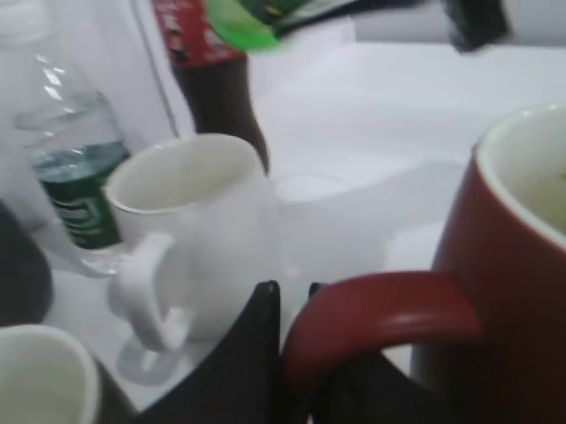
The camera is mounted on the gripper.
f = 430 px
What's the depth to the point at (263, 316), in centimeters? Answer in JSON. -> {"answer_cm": 9.5}
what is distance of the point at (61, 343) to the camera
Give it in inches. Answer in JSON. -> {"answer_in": 5.5}
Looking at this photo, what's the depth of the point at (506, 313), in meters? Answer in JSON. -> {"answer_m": 0.071}
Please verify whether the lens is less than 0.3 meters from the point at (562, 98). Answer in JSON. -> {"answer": false}
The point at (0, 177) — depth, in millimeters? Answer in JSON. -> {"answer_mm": 333}
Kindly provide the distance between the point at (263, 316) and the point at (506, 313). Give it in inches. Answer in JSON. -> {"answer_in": 1.9}
